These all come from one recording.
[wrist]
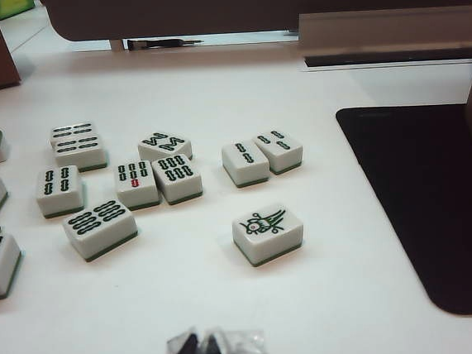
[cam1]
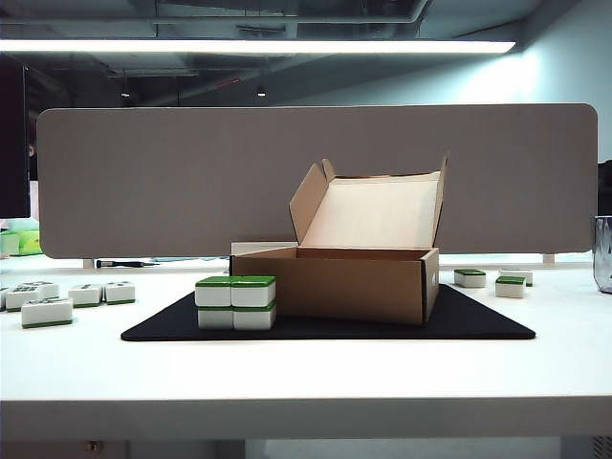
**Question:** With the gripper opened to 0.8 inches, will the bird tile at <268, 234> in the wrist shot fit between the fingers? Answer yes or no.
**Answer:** No.

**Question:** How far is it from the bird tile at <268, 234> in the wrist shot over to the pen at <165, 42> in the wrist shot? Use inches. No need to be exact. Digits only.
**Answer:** 22

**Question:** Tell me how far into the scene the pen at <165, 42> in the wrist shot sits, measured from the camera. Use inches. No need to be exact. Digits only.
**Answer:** 27

